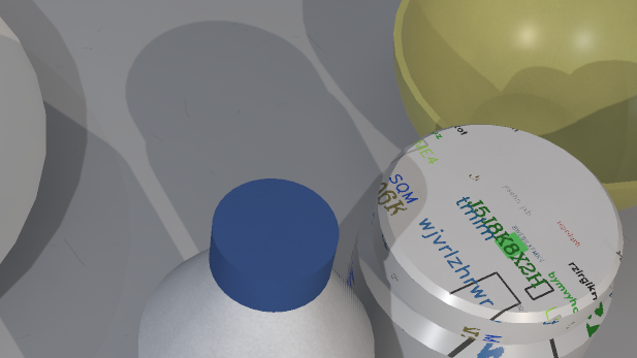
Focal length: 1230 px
Between the jar located at (479,287) and the bowl located at (566,61), the one closer to the camera is the jar.
The estimated distance from the bottle located at (256,333) to the bowl located at (566,61) is 12 inches.
The bottle located at (256,333) lies at roughly 12 inches from the camera.
